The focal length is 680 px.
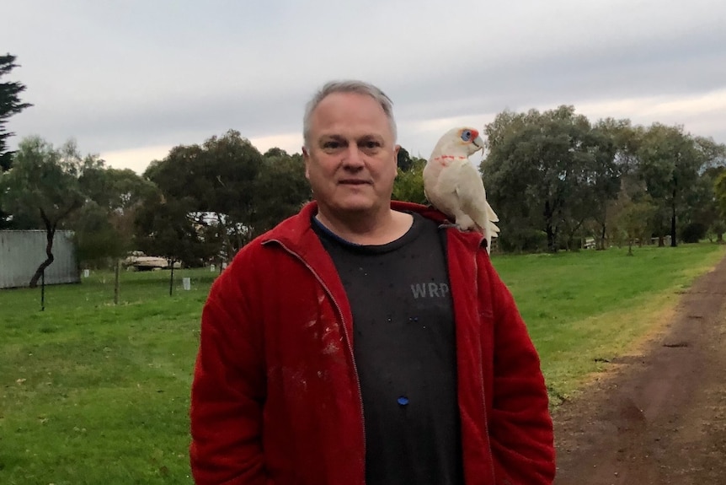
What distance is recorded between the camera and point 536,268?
27344 mm

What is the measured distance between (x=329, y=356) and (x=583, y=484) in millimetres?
3822

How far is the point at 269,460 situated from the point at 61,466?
4066 mm

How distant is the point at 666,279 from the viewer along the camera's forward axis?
19672 mm

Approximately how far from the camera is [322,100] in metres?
1.93

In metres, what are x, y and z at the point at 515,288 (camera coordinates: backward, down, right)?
(-18.86, 1.29, 4.27)

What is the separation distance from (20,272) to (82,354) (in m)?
24.6

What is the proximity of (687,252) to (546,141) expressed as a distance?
381 inches

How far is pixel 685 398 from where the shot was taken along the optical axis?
22.8 ft

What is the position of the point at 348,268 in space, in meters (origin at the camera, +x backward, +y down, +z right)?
(-1.87, 0.07, -0.04)

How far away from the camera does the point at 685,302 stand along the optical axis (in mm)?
14438

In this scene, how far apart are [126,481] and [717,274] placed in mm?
20207

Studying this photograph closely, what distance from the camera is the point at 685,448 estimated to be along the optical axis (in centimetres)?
552

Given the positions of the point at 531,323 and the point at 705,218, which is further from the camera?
the point at 705,218

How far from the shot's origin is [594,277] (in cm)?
2147

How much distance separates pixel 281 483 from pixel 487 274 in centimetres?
82

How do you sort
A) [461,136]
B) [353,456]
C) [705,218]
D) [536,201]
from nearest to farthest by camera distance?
[353,456] < [461,136] < [536,201] < [705,218]

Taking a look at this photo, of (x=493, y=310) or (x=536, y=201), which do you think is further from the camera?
(x=536, y=201)

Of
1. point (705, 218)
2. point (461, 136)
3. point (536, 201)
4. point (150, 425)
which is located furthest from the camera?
point (705, 218)

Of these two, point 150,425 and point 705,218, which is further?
point 705,218

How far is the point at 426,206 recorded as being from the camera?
2.27 metres

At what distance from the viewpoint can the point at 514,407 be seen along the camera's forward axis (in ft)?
6.45

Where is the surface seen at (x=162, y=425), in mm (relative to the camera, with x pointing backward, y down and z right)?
(-6172, 1670, -1835)
